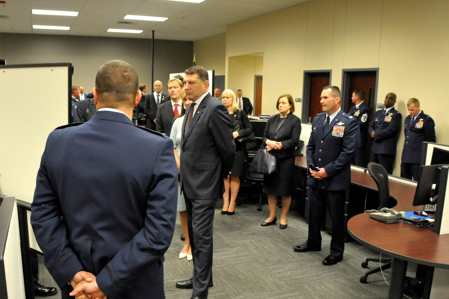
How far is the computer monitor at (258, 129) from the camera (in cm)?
621.9
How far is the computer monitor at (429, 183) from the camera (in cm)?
259.8
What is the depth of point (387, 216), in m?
2.691
